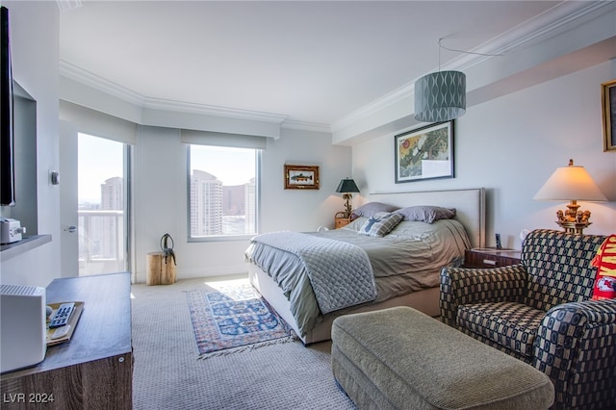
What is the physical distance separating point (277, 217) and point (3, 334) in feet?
14.3

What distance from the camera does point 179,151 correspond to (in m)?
4.54

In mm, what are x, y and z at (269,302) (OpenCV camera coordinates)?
(-405, 1041, 3250)

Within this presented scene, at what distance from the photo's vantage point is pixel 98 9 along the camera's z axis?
2189 millimetres

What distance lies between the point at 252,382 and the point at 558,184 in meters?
2.57

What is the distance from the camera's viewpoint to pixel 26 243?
1133 millimetres

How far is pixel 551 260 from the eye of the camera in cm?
207

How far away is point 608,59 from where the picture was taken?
225 centimetres

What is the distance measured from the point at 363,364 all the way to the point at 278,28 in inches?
95.6

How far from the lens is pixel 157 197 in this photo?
14.4 ft

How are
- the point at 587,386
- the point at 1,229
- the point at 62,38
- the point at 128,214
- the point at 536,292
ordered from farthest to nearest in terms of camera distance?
the point at 128,214, the point at 62,38, the point at 536,292, the point at 587,386, the point at 1,229

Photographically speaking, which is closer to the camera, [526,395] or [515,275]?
[526,395]

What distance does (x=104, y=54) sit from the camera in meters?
2.85

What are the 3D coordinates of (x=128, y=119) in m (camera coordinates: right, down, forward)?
(-2.32, -1.10, 3.95)

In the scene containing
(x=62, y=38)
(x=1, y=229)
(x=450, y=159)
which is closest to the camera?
(x=1, y=229)

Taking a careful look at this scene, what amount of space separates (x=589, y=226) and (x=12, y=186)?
11.8ft

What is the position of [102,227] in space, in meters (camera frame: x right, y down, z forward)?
(-2.74, 0.30, 4.07)

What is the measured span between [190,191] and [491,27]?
4.15 metres

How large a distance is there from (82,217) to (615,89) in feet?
17.8

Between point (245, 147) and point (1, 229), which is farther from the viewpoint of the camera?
point (245, 147)

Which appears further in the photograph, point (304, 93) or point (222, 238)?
point (222, 238)

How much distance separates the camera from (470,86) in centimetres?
292

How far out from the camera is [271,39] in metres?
2.59
